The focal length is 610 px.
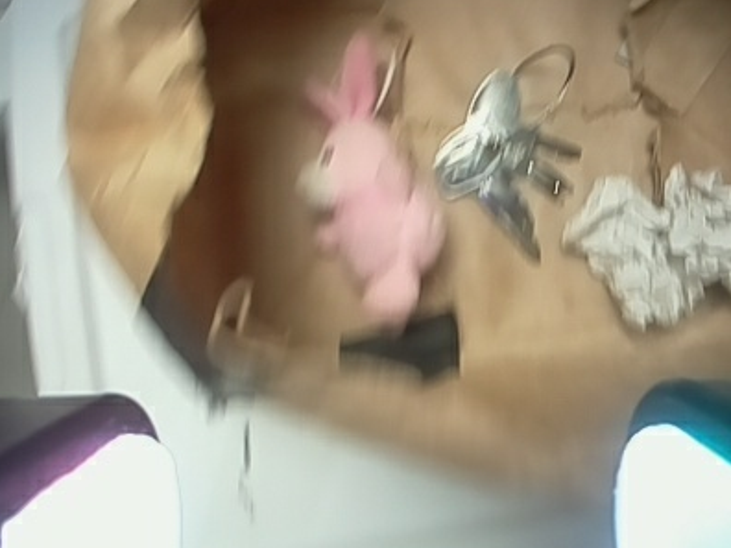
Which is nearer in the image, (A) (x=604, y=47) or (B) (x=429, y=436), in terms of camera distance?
(B) (x=429, y=436)

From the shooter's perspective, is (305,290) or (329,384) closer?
(329,384)

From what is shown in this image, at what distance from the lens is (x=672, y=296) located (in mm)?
222

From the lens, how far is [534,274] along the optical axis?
0.249 m

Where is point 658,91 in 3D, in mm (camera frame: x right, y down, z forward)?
(124, -77, 247)

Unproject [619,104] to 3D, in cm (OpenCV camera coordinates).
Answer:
(10.7, -7.1, 24.9)

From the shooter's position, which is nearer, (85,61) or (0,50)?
(85,61)

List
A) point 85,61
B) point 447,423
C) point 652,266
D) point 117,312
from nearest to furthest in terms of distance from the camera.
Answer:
1. point 447,423
2. point 85,61
3. point 652,266
4. point 117,312

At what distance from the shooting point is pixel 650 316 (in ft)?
0.737

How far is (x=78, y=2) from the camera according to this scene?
0.270 metres

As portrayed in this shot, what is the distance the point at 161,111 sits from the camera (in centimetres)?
15.2

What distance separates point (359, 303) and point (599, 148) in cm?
11.9

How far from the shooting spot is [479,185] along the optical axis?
251 mm

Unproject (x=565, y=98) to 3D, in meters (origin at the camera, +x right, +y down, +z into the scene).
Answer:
(0.085, -0.074, 0.251)

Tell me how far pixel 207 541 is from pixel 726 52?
0.298 meters

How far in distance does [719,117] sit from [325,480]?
0.222m

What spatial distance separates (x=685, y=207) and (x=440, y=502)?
0.148m

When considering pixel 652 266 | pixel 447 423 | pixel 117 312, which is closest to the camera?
pixel 447 423

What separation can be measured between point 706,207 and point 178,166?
18.4 cm

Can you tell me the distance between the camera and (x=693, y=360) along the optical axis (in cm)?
20.5

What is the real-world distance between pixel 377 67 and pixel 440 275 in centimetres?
9.2

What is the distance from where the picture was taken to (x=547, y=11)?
25.2cm

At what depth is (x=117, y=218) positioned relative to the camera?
0.141 m
